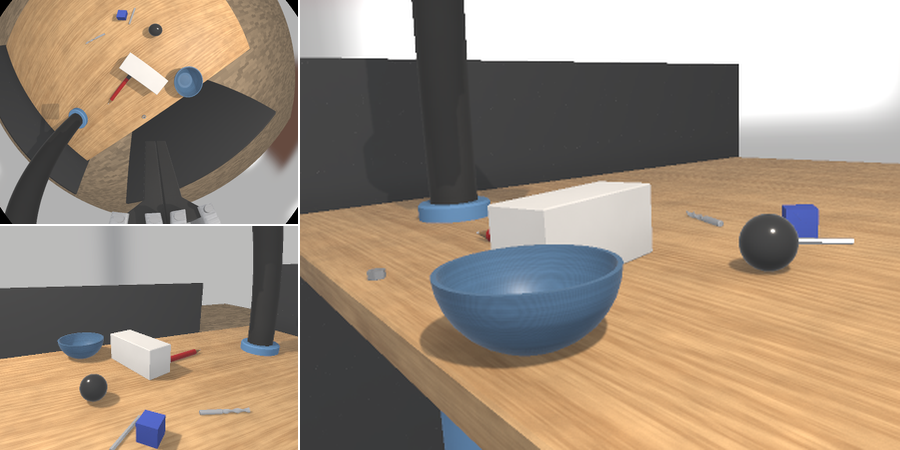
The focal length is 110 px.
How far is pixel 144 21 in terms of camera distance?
27.3cm

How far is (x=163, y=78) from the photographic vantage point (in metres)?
0.302

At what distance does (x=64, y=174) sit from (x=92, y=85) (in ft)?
1.390

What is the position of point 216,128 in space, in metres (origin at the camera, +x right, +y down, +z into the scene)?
(0.414, 0.102, 0.584)

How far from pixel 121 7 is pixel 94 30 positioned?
12.1 cm

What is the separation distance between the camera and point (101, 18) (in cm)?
25.3

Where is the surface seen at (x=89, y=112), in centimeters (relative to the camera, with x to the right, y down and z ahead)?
(-23.9, 0.1, 39.5)

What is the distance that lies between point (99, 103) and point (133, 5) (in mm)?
377

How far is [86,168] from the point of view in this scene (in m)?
1.704

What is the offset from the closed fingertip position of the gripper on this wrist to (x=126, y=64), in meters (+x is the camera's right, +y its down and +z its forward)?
(-0.066, -0.159, 0.192)

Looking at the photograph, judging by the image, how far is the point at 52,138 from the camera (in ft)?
0.709

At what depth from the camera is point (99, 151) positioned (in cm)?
48.7

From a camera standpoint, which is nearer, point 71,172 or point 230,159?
point 71,172

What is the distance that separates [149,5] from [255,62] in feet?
6.202

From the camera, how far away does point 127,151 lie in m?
1.524

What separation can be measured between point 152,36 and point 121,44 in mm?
107

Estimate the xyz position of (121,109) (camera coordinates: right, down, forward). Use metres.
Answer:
(-0.101, -0.010, 0.400)

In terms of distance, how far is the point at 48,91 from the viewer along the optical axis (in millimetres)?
338

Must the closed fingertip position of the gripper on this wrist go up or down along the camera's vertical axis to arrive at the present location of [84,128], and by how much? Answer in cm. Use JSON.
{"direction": "down", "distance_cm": 4.2}

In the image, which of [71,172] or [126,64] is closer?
[126,64]

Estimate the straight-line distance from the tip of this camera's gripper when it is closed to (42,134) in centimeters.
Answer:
58.4

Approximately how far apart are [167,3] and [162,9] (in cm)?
3.2

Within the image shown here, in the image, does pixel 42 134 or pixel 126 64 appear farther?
pixel 42 134

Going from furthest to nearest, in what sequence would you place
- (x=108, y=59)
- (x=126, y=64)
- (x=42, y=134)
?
(x=42, y=134), (x=108, y=59), (x=126, y=64)

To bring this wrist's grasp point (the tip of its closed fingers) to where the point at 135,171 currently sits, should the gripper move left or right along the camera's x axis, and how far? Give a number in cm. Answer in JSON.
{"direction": "left", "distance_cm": 10.5}

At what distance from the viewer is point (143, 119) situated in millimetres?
423

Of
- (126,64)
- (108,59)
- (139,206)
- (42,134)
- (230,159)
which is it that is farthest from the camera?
(230,159)
